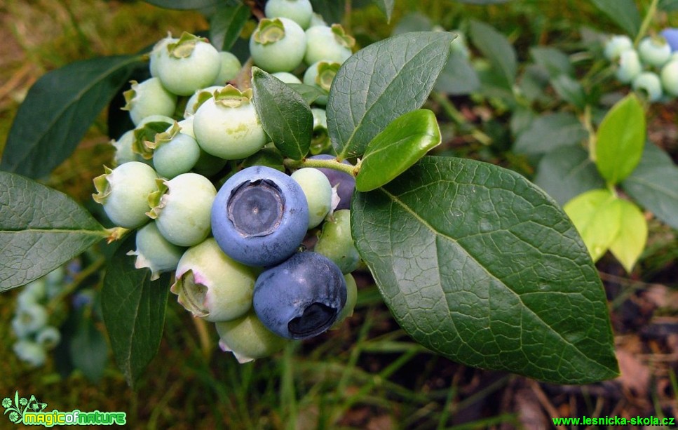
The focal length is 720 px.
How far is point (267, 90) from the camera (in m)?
0.123
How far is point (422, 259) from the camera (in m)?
0.121
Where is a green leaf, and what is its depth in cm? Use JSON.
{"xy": [485, 270], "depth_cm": 11.8}
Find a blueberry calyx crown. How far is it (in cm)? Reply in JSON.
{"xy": [256, 207], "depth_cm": 11.5}
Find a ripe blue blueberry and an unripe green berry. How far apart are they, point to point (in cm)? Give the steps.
Ripe blue blueberry: pixel (259, 216), depth: about 11.5 cm
Unripe green berry: pixel (183, 208), depth: about 11.8 cm
Difference across the image: about 1.3 cm
Depth difference = 11.8 - 11.5 = 0.3 cm
Total distance = sqrt(difference across the image^2 + depth difference^2) = sqrt(1.3^2 + 0.3^2) = 1.3 cm
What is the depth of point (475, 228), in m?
0.119
